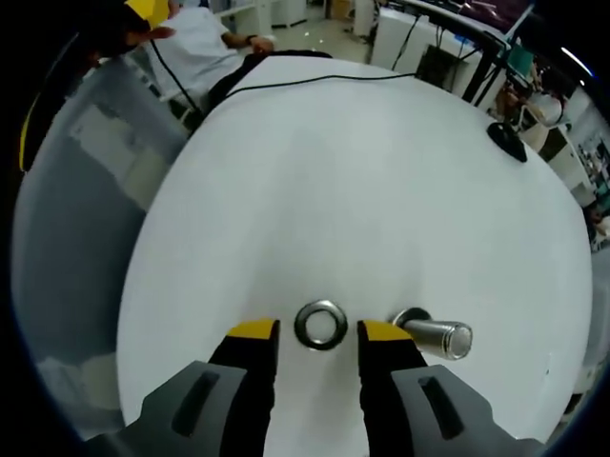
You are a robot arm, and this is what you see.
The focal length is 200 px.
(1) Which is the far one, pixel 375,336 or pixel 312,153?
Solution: pixel 312,153
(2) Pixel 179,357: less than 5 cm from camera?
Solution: no
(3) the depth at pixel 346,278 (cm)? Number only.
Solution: 13.7
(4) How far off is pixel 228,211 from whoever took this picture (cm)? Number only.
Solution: 15.5
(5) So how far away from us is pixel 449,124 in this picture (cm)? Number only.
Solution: 20.4
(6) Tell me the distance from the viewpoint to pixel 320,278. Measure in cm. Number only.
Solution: 13.7
